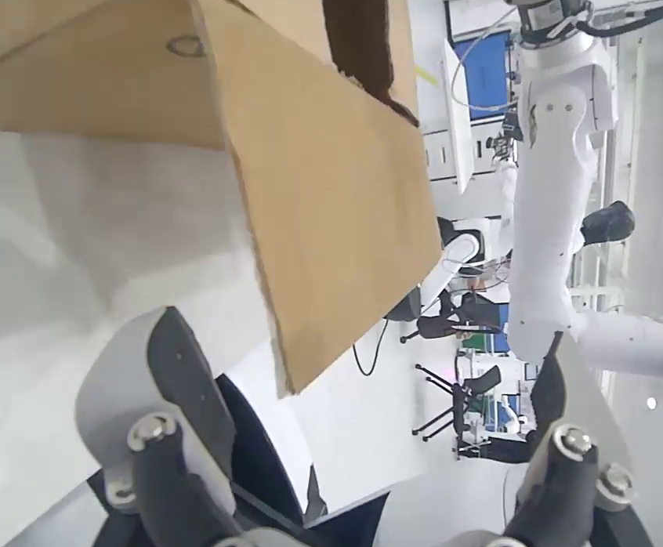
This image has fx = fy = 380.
The photo places the point at [371, 369] at a depth of 238 cm.
The point at [158, 487] is at a depth of 7 cm.
Measured from the camera, the point at [438, 349] is 420 cm away.
